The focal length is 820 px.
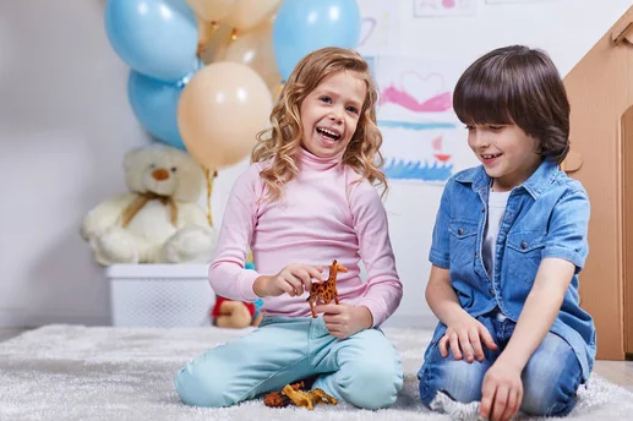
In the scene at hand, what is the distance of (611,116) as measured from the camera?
1721 mm

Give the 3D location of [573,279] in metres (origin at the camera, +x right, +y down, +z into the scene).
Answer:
(0.36, 0.10, 1.16)

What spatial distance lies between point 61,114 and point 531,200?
1.82 metres

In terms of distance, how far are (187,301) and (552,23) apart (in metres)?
1.34

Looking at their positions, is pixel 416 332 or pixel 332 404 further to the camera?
pixel 416 332

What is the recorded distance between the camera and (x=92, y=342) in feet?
6.28

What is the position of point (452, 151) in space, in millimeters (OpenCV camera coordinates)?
(408, -178, 2468)

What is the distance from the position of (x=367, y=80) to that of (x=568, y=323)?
0.48m

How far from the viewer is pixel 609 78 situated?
172 cm

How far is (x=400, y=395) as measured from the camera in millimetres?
1227

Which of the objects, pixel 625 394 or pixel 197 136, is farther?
pixel 197 136

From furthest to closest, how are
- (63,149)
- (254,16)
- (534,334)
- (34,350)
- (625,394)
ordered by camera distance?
(63,149), (254,16), (34,350), (625,394), (534,334)

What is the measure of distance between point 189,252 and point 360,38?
83 centimetres

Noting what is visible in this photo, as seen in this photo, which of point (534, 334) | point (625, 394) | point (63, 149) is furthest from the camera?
point (63, 149)

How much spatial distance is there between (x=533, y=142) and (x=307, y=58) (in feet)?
1.24

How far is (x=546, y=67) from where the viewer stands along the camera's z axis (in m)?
1.12

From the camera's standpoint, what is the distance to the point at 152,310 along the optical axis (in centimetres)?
226

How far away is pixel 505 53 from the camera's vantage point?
1126 millimetres

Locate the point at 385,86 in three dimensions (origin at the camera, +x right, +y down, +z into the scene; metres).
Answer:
(0.21, -0.38, 2.49)

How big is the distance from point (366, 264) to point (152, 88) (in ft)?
3.91

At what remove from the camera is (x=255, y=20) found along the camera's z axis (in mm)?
2160

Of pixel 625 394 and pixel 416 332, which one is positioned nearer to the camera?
pixel 625 394

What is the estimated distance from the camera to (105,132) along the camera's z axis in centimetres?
253
